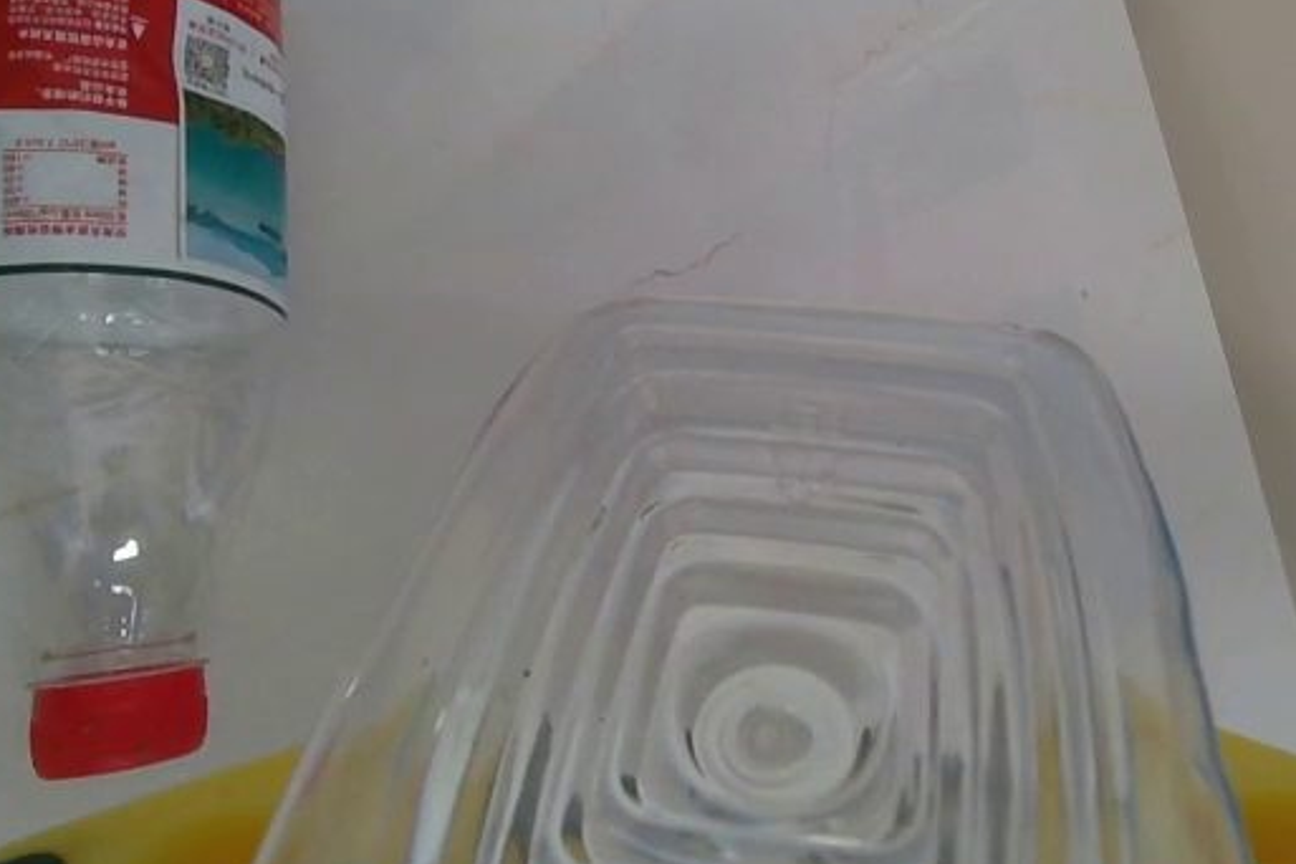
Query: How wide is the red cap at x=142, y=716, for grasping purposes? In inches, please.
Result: About 0.7in.
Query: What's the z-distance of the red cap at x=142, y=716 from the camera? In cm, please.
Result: The red cap at x=142, y=716 sits about 20.3cm away.
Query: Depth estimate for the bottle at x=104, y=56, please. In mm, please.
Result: Depth: 215mm.
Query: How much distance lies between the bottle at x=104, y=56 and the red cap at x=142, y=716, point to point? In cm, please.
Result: I'd say 14.1cm.
